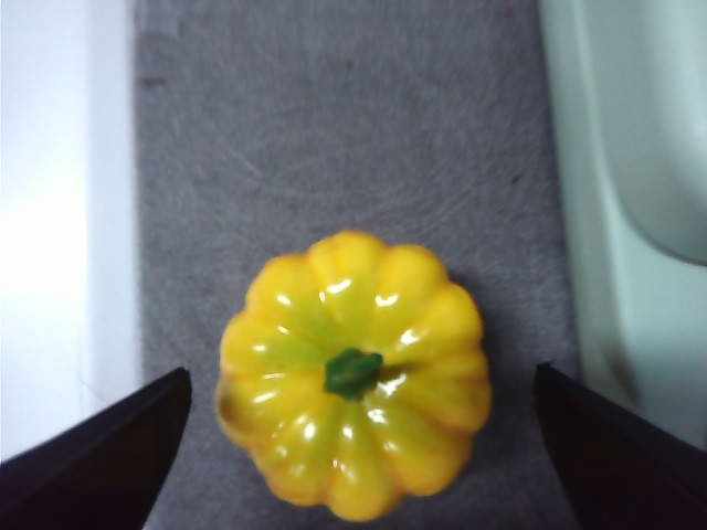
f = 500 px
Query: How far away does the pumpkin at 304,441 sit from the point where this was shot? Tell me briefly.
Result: The camera is 11.8 centimeters from the pumpkin at 304,441.
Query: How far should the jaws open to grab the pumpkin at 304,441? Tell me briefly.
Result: 7.1 centimeters wide.
